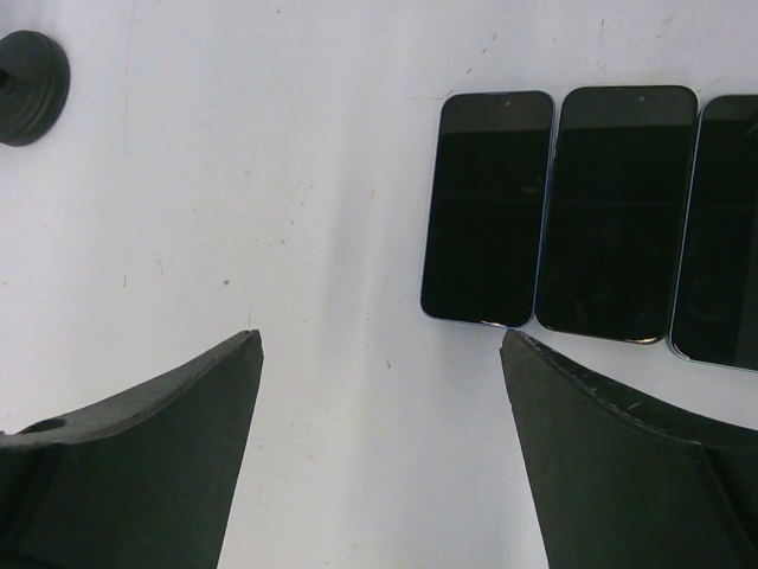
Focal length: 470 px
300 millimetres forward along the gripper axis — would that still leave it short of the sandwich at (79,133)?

not in frame

Point to any phones.

(616,213)

